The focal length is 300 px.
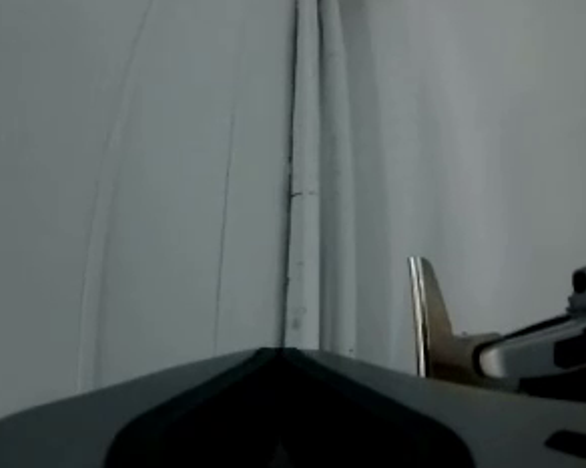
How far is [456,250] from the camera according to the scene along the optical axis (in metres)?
1.013

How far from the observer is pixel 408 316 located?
1077 mm

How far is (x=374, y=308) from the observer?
3.775 ft

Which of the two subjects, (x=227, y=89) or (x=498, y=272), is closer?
(x=227, y=89)

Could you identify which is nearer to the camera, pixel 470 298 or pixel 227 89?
pixel 227 89

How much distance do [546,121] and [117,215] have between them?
1.325 metres

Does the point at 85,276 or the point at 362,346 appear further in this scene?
the point at 362,346

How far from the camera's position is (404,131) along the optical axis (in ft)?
3.867

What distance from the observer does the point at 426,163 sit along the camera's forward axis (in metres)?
1.113

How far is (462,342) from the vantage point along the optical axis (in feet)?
0.688

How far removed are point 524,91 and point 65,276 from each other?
4.782 feet

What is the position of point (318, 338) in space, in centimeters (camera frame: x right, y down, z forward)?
(6.7, 27.5, 77.9)

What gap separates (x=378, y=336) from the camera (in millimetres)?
1123

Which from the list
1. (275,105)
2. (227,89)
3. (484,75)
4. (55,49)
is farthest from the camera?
(484,75)

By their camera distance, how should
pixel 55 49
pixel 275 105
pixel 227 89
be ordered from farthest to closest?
pixel 275 105, pixel 227 89, pixel 55 49

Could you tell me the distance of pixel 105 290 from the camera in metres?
0.459

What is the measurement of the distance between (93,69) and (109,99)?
2.55 inches

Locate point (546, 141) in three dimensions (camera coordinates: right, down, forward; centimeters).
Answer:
(89.3, -30.6, 86.3)

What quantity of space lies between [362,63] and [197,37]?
3.172ft

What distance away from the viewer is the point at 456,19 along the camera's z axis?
1081 mm

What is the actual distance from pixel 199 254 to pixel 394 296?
2.570 ft

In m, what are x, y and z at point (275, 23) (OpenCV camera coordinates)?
(-0.054, -0.745, 0.925)

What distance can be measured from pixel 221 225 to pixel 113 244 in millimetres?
257
